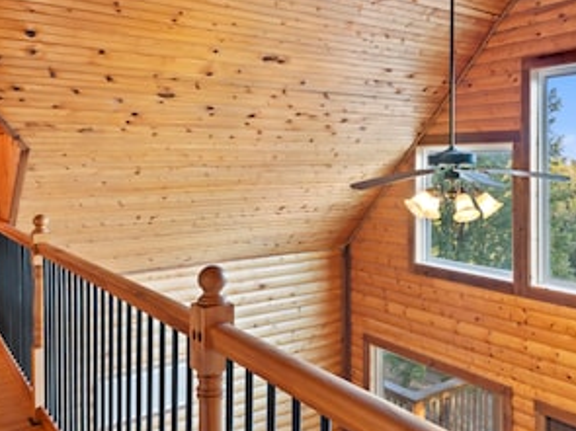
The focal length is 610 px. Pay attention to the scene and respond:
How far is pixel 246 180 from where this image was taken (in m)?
5.20

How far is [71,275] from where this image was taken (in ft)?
8.74

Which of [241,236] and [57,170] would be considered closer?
[57,170]

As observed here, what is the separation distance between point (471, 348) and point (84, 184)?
3.31m

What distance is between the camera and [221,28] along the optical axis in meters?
3.86

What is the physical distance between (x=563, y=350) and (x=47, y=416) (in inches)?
130

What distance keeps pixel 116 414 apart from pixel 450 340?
11.3 feet

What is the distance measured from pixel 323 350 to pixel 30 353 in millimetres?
3537

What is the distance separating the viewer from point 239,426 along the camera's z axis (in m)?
6.10

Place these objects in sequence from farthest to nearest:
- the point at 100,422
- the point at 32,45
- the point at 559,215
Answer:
the point at 559,215 → the point at 32,45 → the point at 100,422

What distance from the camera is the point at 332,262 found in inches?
257

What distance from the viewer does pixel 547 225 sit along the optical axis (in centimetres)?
436

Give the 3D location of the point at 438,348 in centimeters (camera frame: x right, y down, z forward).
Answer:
(135, 118, 529)

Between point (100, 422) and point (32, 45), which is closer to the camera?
point (100, 422)

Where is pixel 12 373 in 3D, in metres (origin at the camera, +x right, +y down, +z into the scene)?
(-1.70, 0.99, 4.07)

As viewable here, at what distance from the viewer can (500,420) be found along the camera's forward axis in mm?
4750

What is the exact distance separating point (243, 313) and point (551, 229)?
308cm

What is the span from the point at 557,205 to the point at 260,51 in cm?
242

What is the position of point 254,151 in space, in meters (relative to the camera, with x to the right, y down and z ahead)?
(-0.24, -0.52, 4.92)

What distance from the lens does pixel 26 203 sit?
15.1 feet

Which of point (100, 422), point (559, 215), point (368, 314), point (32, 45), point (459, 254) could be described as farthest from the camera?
point (368, 314)

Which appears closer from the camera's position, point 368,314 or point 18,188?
point 18,188

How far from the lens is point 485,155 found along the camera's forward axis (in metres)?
4.87
